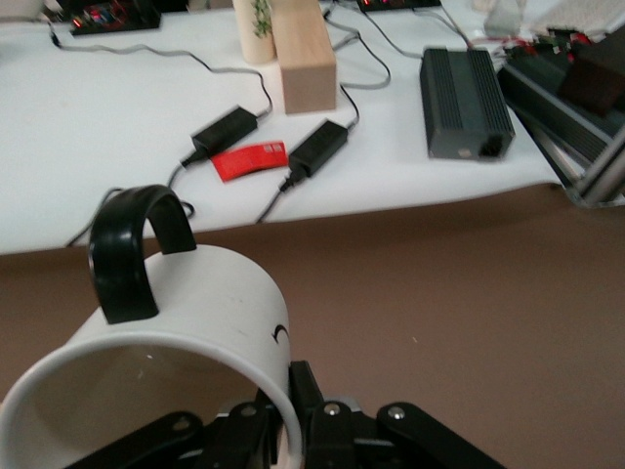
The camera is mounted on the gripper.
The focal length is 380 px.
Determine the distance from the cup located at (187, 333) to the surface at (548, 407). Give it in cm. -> 41.4 cm or so.
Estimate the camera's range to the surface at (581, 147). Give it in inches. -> 23.3 in from the camera.
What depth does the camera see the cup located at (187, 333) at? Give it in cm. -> It's roughly 11.5 cm from the lens.
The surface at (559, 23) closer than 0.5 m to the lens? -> no
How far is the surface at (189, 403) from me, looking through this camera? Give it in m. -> About 0.194 m from the camera.
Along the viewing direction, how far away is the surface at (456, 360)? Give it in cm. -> Looks like 41.5 cm.
